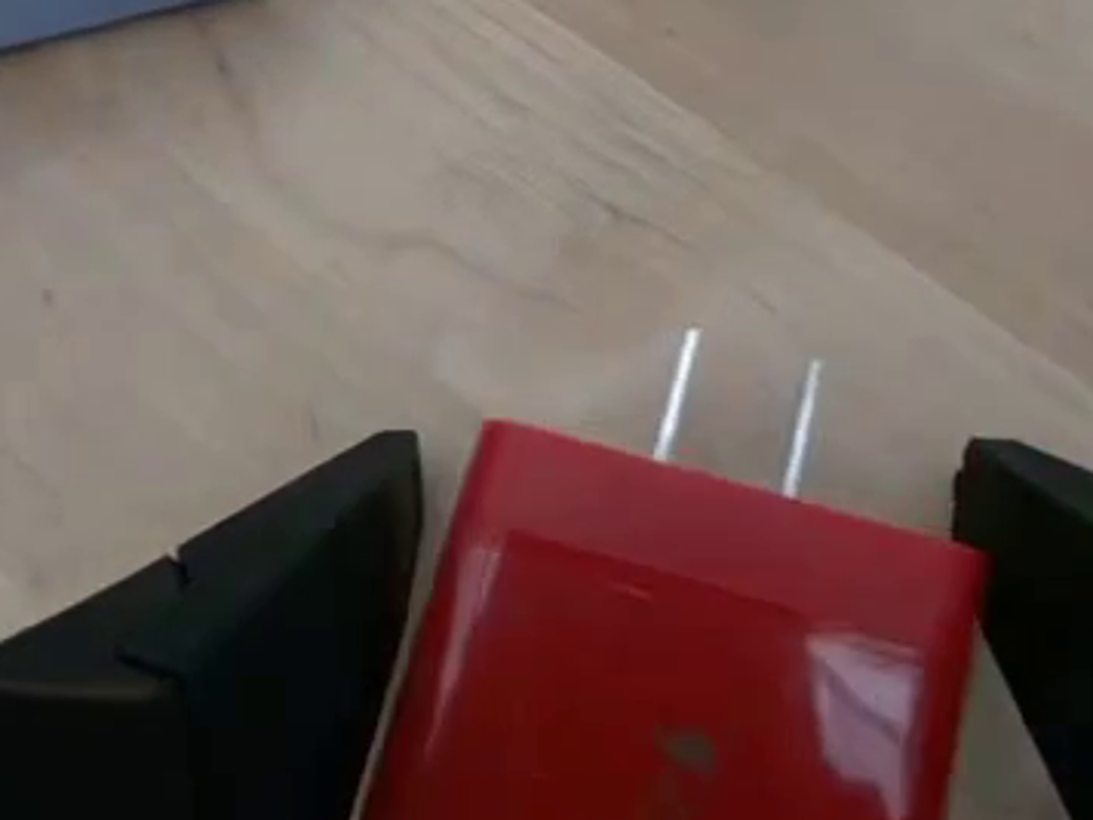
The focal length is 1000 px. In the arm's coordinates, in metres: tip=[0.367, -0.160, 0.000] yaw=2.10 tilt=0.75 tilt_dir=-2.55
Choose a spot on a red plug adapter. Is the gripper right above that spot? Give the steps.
Red plug adapter: at (670, 646)
Where the gripper would land: (681, 469)
Error right in the image ~ -0.003 m
Error up in the image ~ -0.020 m
Image right, in the arm's axes = (cos(yaw), sin(yaw)) = (cos(2.10), sin(2.10)) = (-0.505, 0.863)
Image up, in the arm's axes = (-sin(yaw), cos(yaw)) = (-0.863, -0.505)
Move = error right * image right + error up * image up = -0.003 * (-0.505, 0.863) + (-0.020) * (-0.863, -0.505) = (0.019, 0.008) m
Target = tip + move = (0.367, -0.160) + (0.019, 0.008) = (0.386, -0.152) m
Length of the move = sqrt(0.019**2 + 0.008**2) = 0.021 m
Lined up (within 0.02 m)? 0.021 >= 0.02, so no
